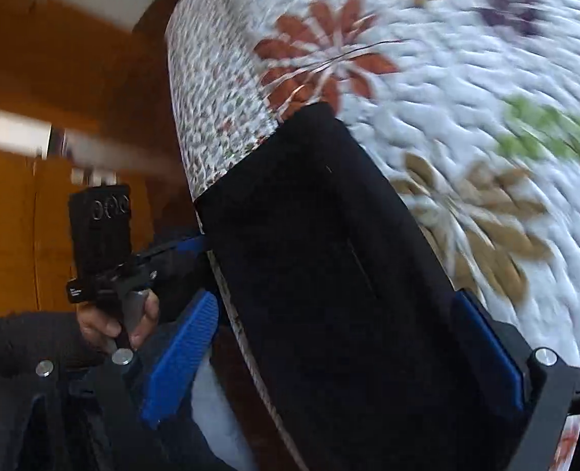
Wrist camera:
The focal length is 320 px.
### What distance separates pixel (378, 27) from the camera?
[A] 23.0 cm
[B] 9.3 cm
[C] 14.7 cm
[D] 5.9 cm
A

### How far off is pixel (395, 29) from whoever took this picture?
[A] 22.1 cm
[B] 7.2 cm
[C] 12.6 cm
[D] 38.8 cm
A

### Can you measure pixel (541, 27) to pixel (155, 104)?
[A] 190.7 cm
[B] 29.7 cm
[C] 102.6 cm
[D] 55.2 cm
A

### What's the camera's distance to pixel (202, 24)?
[A] 133.6 cm
[B] 89.4 cm
[C] 59.8 cm
[D] 40.0 cm
D

### How far off is pixel (509, 220) from whoever took this picture?
[A] 37.1 cm
[B] 17.4 cm
[C] 3.8 cm
[D] 8.1 cm
B

### Please give distance of pixel (378, 27) from pixel (202, 24).
[A] 16.4 cm
[B] 31.6 cm
[C] 8.5 cm
[D] 60.8 cm
B

### Is pixel (155, 104) at a shallower depth than pixel (541, 27)?
[A] No
[B] Yes
A

### What's the depth of pixel (299, 22) in this frame?
[A] 48.3 cm
[B] 28.2 cm
B

